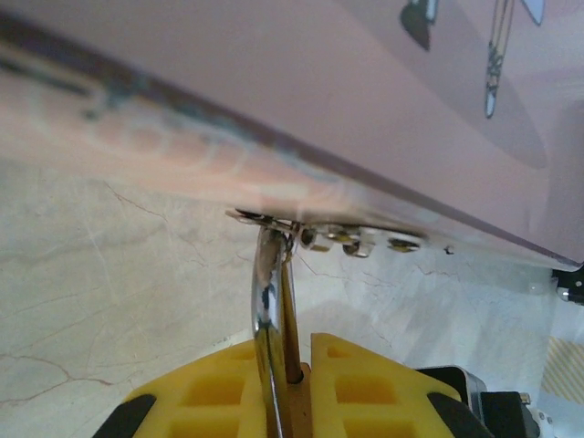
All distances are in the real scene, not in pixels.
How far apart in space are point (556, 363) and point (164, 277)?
2.266 feet

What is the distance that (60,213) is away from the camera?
90 mm

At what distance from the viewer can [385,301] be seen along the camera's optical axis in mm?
202

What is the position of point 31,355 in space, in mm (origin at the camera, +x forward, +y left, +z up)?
(89, 64, -34)

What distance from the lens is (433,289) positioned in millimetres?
243

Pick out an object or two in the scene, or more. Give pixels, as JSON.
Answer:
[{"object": "small metal clasp", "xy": [350, 239]}, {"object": "silver shackle", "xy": [266, 291]}]

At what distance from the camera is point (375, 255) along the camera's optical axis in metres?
0.19

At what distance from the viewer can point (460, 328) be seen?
0.931 feet

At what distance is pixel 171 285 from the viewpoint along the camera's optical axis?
0.11m

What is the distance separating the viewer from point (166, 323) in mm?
113

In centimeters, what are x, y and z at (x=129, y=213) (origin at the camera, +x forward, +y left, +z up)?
(10.2, 4.5, 0.2)

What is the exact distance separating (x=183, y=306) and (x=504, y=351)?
384 millimetres

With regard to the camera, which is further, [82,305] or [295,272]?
[295,272]

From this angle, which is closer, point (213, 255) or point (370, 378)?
point (370, 378)

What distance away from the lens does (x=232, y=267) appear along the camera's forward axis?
12.8 centimetres

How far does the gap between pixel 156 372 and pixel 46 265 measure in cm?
4.7

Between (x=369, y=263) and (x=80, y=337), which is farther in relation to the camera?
(x=369, y=263)
